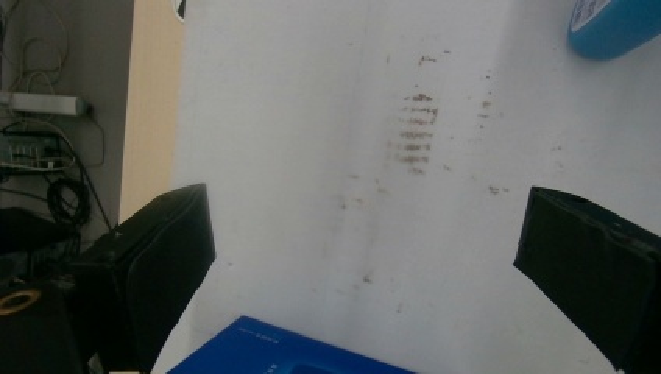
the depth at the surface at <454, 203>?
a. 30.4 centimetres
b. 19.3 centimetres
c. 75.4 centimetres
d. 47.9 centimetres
a.
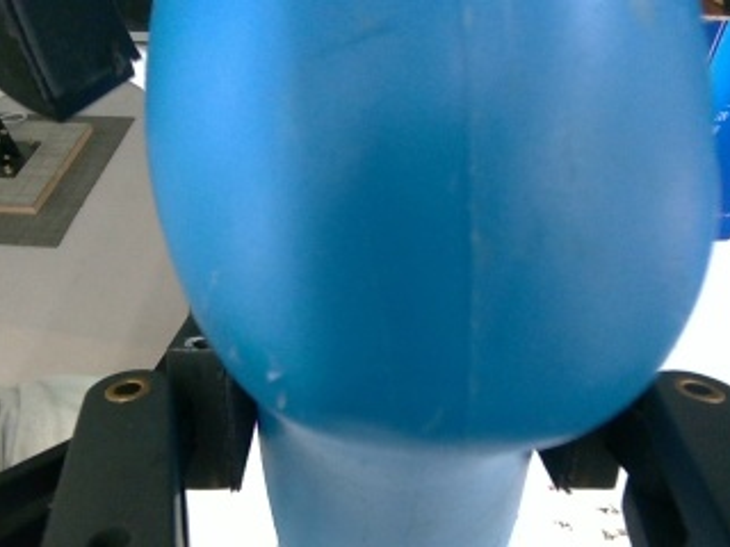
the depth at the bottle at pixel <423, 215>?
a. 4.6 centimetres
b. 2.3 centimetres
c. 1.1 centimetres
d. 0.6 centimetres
a.
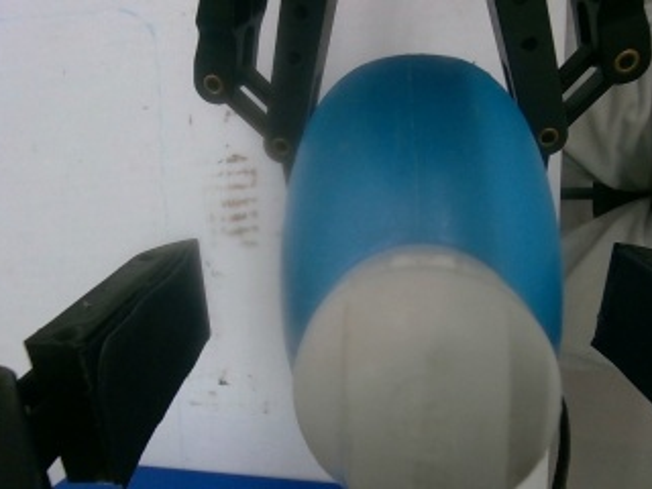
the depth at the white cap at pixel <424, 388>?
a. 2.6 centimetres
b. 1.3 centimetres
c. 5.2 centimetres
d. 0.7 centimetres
c.
